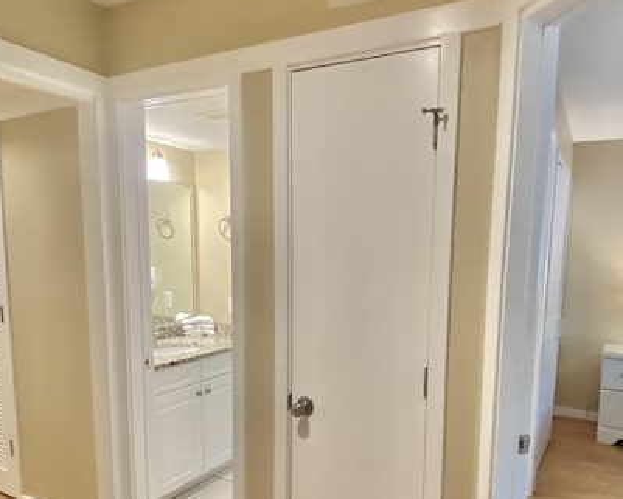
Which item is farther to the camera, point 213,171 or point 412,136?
point 213,171

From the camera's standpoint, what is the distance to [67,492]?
7.42ft

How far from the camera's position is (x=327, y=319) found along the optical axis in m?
1.51

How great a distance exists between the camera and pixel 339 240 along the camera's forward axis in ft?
4.84

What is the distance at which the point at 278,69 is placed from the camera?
157cm

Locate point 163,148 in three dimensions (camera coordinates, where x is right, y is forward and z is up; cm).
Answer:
(-107, 343, 72)

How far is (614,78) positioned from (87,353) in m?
2.99

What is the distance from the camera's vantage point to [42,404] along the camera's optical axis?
2327mm

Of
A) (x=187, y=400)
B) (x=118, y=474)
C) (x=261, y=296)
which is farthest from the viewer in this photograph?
(x=187, y=400)

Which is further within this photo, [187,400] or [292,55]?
[187,400]

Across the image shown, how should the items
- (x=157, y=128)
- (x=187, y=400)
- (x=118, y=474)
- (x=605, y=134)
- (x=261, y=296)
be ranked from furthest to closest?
1. (x=605, y=134)
2. (x=157, y=128)
3. (x=187, y=400)
4. (x=118, y=474)
5. (x=261, y=296)

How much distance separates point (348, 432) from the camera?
1.48m

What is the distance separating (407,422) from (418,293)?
1.37 feet

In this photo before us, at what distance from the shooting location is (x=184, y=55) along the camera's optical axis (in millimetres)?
1798

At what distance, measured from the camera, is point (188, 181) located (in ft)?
11.9

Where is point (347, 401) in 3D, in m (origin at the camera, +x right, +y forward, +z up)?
(0.12, 1.48, -0.52)

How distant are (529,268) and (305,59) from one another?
0.95m

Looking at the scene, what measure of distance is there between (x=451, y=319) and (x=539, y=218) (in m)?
0.38

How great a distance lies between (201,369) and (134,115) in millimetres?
1394

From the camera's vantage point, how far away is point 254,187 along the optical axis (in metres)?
1.65

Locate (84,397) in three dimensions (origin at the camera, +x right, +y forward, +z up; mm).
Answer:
(-1058, 2129, -700)

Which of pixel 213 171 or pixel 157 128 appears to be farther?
pixel 213 171

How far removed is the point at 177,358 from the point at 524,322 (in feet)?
6.00
